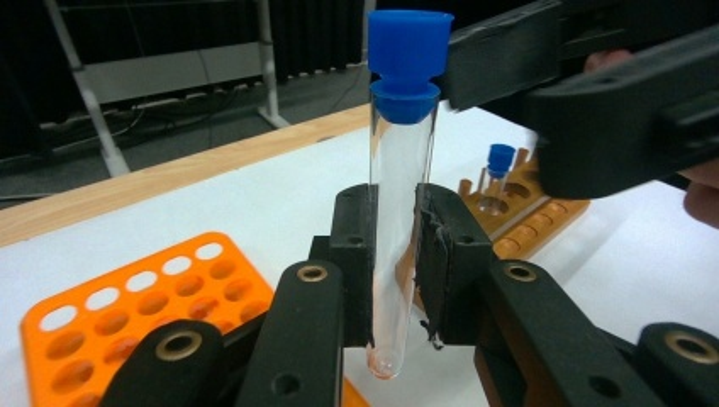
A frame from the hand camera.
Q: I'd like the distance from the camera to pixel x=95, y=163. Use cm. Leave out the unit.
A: 155.6
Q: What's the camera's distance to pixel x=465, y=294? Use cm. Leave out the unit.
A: 7.8
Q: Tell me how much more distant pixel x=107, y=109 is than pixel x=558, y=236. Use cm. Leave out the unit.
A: 147.9
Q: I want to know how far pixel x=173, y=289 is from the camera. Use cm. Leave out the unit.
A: 23.1
